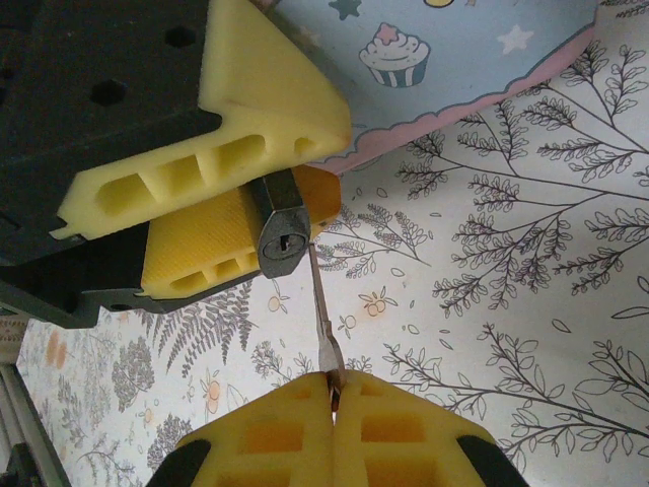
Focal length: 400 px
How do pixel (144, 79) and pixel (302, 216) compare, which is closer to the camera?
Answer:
pixel (144, 79)
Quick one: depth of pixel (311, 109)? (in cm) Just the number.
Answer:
8.5
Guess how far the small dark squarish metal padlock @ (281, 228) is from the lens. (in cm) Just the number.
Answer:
9.1
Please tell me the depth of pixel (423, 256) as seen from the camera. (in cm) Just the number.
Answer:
15.4
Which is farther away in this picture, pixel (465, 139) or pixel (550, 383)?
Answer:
pixel (465, 139)
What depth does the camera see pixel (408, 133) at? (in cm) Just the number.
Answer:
12.6
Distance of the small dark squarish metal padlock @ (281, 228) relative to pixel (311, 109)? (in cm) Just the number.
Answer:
2.7
